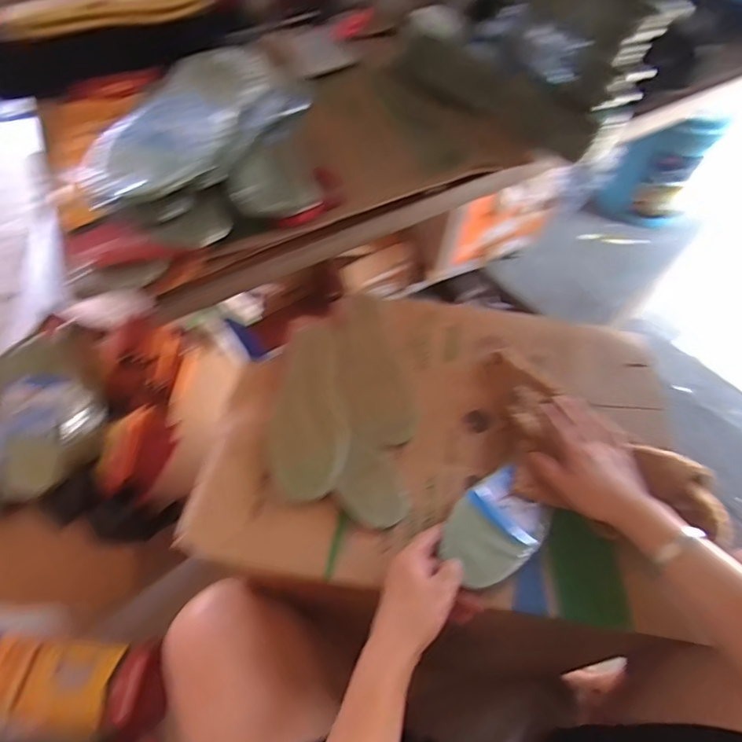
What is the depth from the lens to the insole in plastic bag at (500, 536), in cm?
49.7
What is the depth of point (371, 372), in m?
0.635
